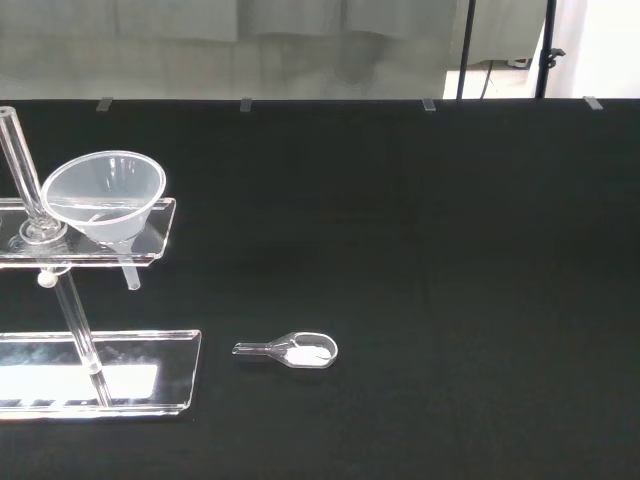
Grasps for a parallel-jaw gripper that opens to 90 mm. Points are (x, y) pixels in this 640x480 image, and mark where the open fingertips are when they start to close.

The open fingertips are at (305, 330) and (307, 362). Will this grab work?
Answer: Yes

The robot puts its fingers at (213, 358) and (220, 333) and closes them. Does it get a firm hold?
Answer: No

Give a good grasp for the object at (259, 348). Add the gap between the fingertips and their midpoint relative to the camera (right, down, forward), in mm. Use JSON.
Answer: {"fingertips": [[273, 371], [283, 327]], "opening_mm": 58, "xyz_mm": [-45, 110, 626]}

